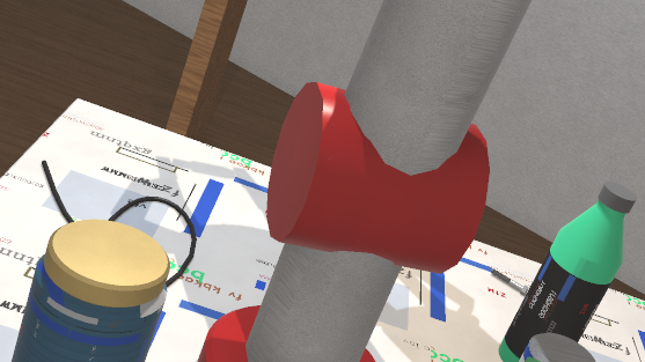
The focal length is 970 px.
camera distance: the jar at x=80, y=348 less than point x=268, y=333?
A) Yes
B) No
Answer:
A
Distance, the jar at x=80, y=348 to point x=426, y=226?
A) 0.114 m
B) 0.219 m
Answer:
B
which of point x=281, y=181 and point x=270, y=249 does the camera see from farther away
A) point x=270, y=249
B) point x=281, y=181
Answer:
A
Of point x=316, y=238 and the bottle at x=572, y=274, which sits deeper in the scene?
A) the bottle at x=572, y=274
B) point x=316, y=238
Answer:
A
